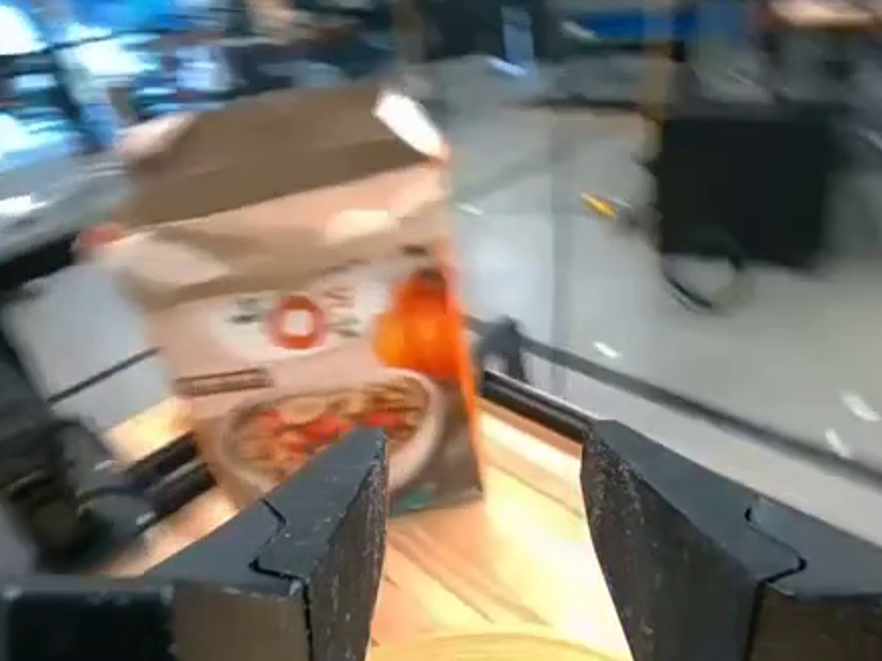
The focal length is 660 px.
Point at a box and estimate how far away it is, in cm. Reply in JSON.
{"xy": [280, 252], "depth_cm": 37.2}
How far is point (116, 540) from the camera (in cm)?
54.8
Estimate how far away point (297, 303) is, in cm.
40.3
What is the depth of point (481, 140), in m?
4.532
